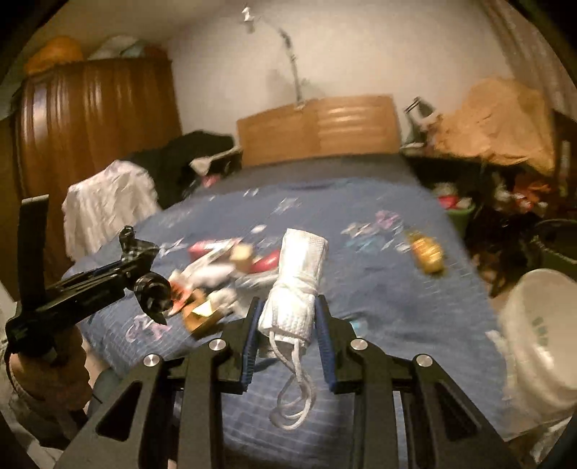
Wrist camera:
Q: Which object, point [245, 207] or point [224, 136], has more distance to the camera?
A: Point [224, 136].
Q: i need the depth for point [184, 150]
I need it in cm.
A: 181.9 cm.
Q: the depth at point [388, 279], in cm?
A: 33.9 cm.
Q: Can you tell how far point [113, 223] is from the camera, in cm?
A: 116.5 cm.
